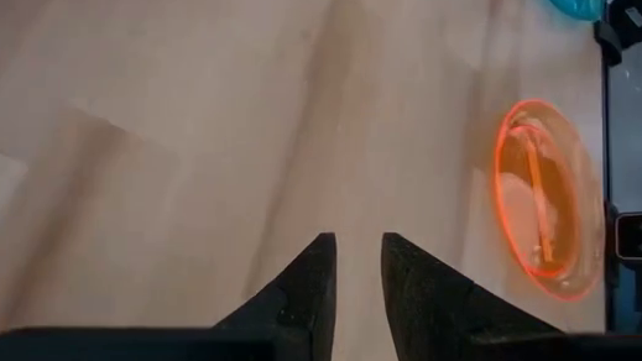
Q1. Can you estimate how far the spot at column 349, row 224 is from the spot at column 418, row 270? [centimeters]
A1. 13.3

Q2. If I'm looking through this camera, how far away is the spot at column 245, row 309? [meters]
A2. 0.065

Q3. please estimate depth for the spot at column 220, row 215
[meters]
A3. 0.177

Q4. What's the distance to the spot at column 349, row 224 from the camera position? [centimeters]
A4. 21.4

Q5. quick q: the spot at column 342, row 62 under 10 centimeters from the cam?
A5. no

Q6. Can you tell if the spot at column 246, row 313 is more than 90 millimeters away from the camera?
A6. no

